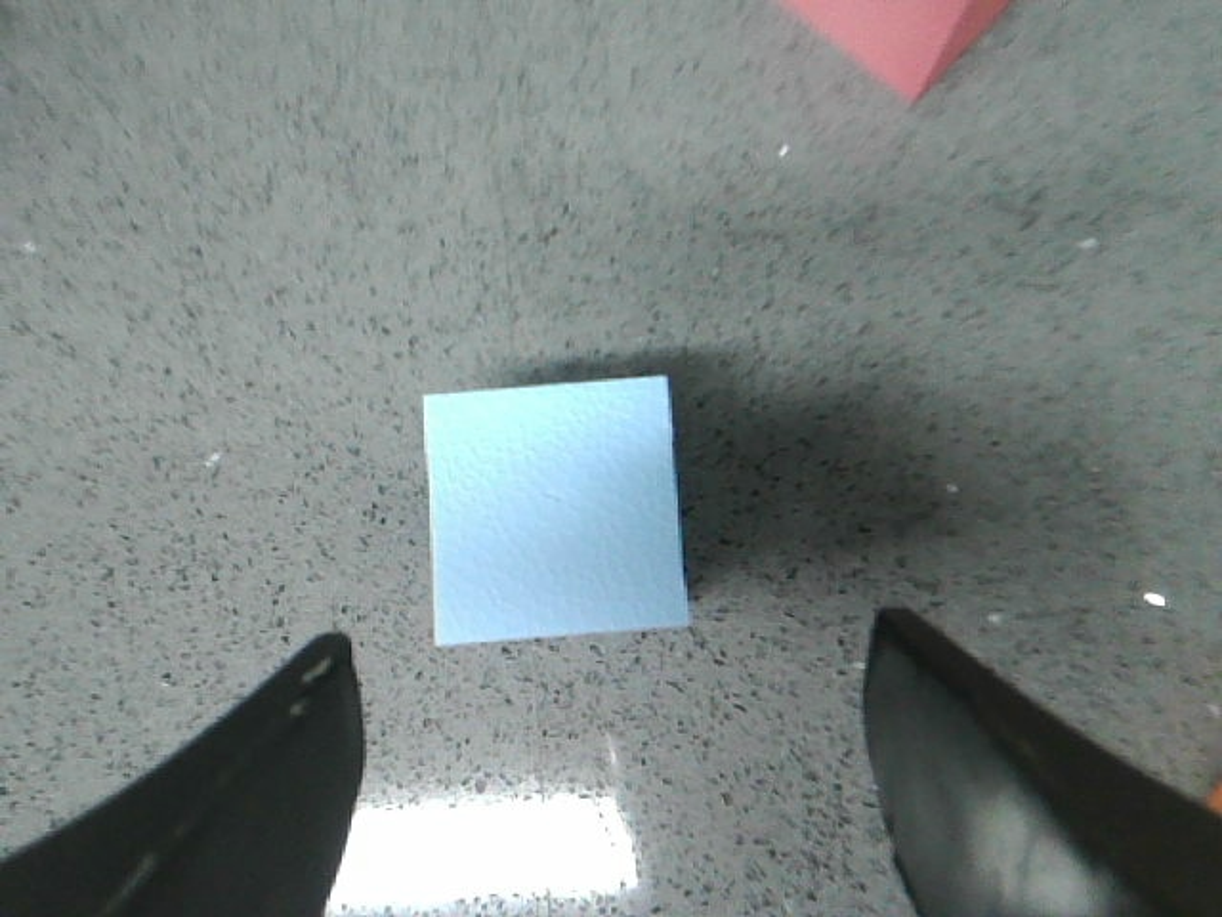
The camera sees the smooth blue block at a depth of 23 centimeters.
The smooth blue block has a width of 6 centimeters.
